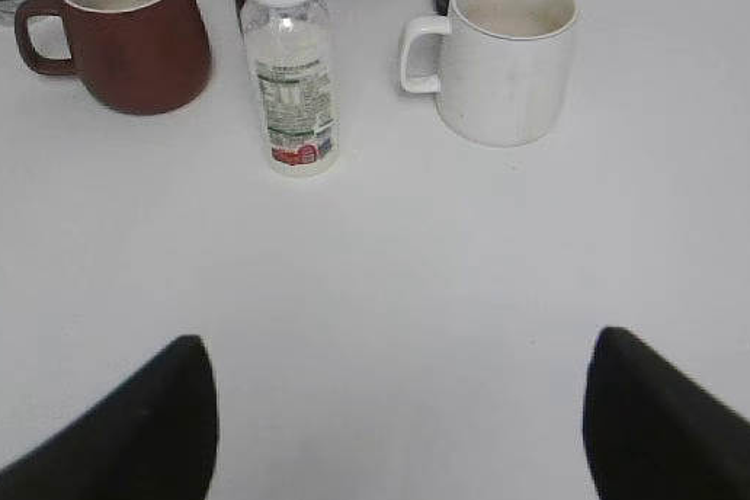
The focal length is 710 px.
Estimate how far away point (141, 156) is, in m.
0.467
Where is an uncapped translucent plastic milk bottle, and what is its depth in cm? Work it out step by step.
Location: (289, 60)
Edges: (247, 59), (329, 48)
Apparent size = √((329 − 247)² + (59 − 48)²) = 83 px
True size ≈ 4.6 cm
Distance = focal length × true size / apparent size = 710 × 4.6 / 83 = 39.3 cm
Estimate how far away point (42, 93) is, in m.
0.501
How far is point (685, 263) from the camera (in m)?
0.430
